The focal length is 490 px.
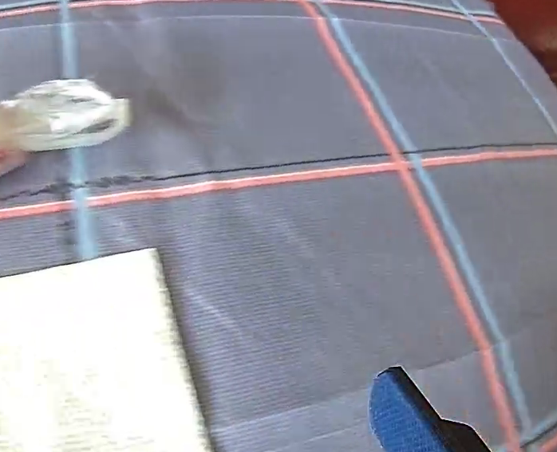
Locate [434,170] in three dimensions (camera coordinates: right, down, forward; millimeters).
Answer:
(88, -31, 265)

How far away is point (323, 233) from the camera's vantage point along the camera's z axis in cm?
22.1

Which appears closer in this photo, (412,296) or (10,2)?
(412,296)

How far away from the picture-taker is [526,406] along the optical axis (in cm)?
20.4

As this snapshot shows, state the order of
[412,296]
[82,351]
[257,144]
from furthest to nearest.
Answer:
1. [257,144]
2. [412,296]
3. [82,351]

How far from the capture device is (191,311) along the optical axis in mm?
184

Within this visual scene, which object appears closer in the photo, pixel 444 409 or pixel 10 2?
pixel 444 409

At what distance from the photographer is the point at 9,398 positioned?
0.14m

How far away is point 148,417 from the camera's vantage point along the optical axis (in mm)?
158

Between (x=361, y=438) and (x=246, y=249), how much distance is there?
9.1cm

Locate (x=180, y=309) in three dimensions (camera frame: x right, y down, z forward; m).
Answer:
(-0.037, 0.032, 0.183)

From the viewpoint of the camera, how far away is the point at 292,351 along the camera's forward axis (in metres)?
0.19

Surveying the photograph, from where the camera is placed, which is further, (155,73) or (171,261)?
(155,73)

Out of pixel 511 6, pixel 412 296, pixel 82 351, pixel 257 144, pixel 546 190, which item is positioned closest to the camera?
pixel 82 351

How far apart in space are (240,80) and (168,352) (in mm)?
156

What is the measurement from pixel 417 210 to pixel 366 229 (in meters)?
0.04

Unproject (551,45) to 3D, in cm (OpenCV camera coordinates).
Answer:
(44.9, -28.0, 66.0)

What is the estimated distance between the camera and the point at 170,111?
0.23m

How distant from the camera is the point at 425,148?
0.27 meters

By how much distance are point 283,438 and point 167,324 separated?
62mm

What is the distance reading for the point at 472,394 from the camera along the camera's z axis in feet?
0.66

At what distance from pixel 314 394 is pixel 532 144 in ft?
0.80

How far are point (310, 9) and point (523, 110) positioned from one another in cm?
17.4
